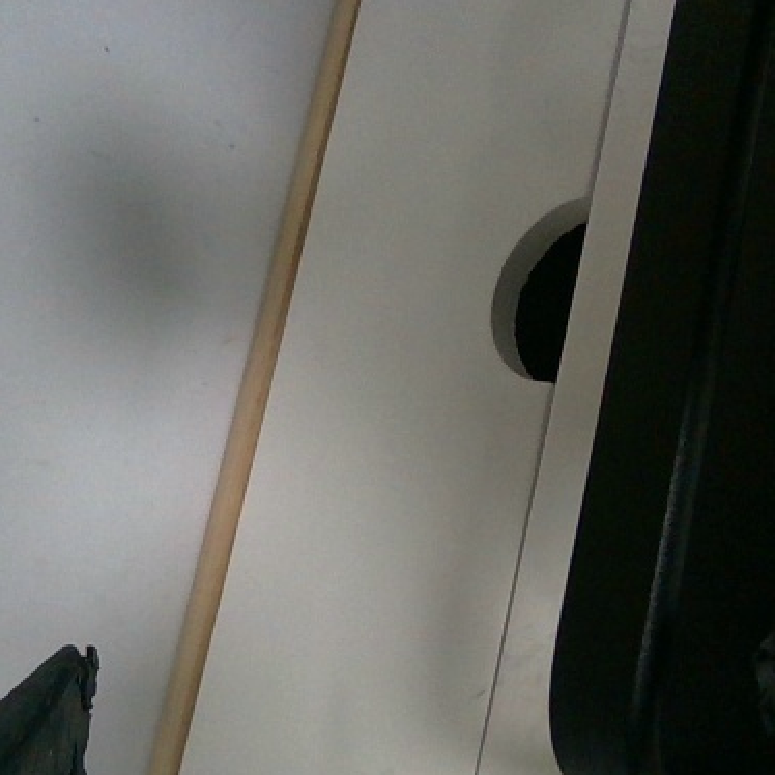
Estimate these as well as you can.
<question>Work out how much the end effector should move sideways and vertically to point at the small notch near (546, 303).</question>
<answer>right by 37 mm / up by 14 mm</answer>
<question>How much more forward travel do the fingers need to be level with the small notch near (546, 303)?</question>
<answer>around 88 mm</answer>
